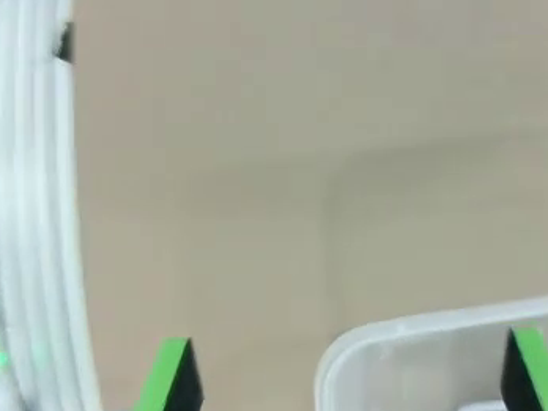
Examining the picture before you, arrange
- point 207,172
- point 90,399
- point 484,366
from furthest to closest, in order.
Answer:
point 90,399 > point 207,172 > point 484,366

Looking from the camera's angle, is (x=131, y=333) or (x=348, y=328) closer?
(x=348, y=328)

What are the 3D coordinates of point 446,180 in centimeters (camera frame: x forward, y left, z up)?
(39.1, -12.1, 1.7)

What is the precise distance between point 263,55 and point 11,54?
0.38 m

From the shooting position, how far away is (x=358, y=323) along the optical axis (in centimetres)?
39.9

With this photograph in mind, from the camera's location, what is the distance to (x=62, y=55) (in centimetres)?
59.3

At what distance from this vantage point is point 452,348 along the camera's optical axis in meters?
0.39

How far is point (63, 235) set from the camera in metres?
0.60

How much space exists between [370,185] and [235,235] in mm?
105

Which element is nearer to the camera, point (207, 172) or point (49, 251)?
point (207, 172)

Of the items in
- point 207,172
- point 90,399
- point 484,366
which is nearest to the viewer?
point 484,366

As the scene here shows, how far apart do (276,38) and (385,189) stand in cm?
14.0

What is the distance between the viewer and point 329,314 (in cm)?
40.4

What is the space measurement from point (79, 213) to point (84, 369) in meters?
0.23

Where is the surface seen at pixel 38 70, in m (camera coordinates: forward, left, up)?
(0.615, 0.275, 0.152)

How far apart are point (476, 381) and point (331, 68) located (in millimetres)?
251

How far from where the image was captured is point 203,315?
423mm

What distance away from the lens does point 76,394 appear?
59.3 cm

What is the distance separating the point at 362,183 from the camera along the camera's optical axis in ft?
1.32

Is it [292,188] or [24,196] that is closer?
[292,188]

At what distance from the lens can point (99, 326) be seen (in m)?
0.44

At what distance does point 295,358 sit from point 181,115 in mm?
200

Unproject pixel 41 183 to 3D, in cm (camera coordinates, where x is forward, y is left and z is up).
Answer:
(60.8, 26.0, 2.3)
